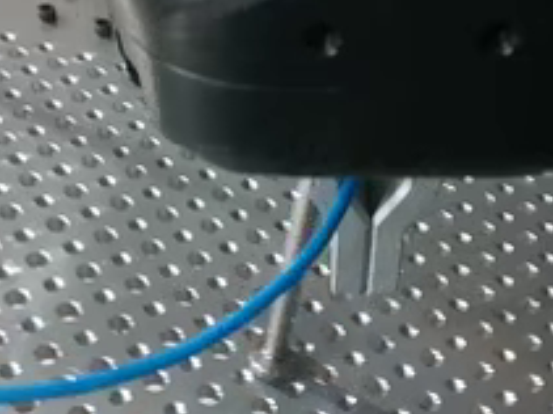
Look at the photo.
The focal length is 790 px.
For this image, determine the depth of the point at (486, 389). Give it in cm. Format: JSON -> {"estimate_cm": 30.5}
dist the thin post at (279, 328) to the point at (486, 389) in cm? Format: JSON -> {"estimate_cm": 8.8}
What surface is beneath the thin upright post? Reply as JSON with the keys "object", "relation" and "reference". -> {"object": "thin post", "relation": "on", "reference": "perforated metal surface"}
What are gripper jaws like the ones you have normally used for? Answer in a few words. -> Grasping and holding objects.
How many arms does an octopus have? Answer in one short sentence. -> An octopus has eight arms.
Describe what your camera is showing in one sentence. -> A blue cable curves past a thin metal post and a pair of grey gripper jaws below a large black housing, over a metal surface covered in rows of holes.
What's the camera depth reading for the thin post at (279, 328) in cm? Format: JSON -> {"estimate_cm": 28.2}
